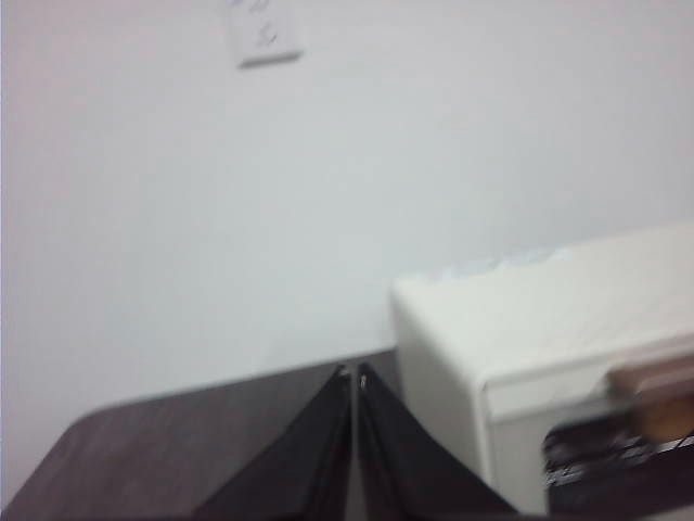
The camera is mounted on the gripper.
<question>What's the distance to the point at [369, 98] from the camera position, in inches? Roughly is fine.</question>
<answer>28 in</answer>
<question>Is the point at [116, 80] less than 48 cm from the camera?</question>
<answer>nope</answer>
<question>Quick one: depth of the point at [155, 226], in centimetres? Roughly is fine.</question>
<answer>70 cm</answer>
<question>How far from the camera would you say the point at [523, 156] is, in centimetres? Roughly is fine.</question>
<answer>74 cm</answer>
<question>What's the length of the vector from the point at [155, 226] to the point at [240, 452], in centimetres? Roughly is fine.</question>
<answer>33 cm</answer>
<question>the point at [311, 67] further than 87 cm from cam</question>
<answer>nope</answer>
